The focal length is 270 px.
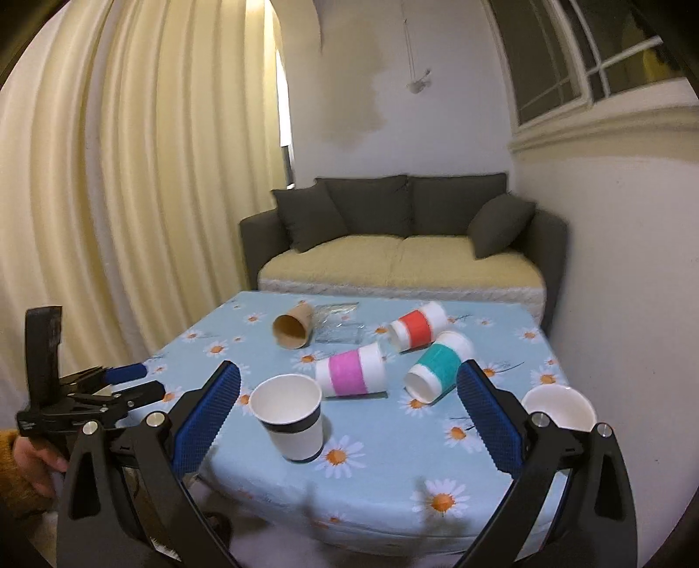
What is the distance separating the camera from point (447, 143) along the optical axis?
127.5 cm

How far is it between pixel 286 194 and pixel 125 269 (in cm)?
77.0

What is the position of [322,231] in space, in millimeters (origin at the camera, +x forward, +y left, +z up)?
(1265, 118, 282)

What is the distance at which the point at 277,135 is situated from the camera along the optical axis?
1579 mm

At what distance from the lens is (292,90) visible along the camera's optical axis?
139.8 centimetres

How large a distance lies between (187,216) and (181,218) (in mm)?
25

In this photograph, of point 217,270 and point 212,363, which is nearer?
point 212,363

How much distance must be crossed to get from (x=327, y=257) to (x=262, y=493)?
963mm

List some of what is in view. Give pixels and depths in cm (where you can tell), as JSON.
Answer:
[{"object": "brown paper cup", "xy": [293, 327], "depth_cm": 51.2}, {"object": "dark sofa", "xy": [406, 227], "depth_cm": 137.3}, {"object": "red-banded cup", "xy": [416, 325], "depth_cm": 43.1}, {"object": "pink-banded cup", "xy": [351, 371], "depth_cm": 33.6}, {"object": "clear plastic wrapper", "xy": [338, 325]}, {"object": "teal-banded cup", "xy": [437, 371], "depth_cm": 31.8}]

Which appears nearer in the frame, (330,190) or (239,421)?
(239,421)

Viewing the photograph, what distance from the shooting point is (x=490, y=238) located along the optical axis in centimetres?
93.3

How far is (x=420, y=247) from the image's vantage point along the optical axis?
1140 millimetres

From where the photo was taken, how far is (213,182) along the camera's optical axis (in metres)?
1.119

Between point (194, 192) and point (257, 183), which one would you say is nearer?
point (194, 192)

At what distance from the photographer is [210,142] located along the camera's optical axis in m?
1.038

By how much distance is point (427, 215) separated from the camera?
4.307 ft

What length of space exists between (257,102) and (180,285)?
1199mm

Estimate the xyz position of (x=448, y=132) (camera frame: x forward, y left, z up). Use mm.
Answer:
(1246, -570, 888)
